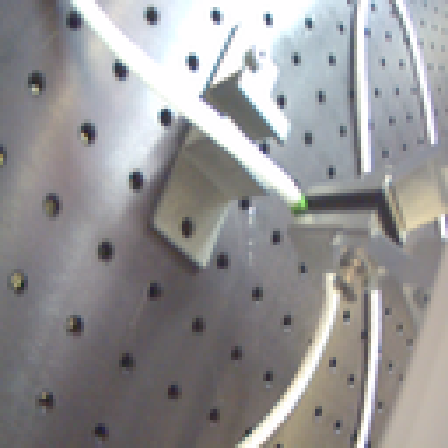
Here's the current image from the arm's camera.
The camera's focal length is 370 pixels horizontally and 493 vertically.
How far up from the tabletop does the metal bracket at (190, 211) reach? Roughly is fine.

I'd say 22 millimetres.

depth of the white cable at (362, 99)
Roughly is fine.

Around 221 millimetres.

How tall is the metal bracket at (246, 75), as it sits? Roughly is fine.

I'd say 28 millimetres.

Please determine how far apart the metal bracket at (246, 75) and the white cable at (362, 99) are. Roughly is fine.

Approximately 119 millimetres.

